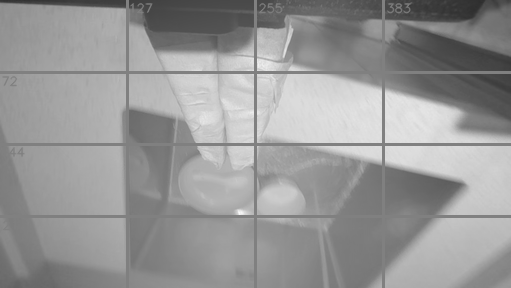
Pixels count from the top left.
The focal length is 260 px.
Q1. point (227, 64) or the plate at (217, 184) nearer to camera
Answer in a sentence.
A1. That would be point (227, 64).

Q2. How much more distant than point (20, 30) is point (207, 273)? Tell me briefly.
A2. About 30.1 centimetres.

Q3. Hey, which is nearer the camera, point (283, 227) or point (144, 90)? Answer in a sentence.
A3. The nearer one is point (144, 90).

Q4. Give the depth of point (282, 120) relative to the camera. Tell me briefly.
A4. About 29.3 centimetres.

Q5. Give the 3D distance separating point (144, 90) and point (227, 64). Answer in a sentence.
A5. That's roughly 24.1 centimetres.

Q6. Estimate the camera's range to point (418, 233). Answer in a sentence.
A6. Point (418, 233) sits about 42.9 centimetres away.

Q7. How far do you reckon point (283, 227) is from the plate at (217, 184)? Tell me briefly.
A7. Around 22.2 centimetres.

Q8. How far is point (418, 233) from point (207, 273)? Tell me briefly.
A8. Close to 42.0 centimetres.

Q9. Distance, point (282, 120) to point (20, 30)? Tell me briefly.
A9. Roughly 28.4 centimetres in a straight line.

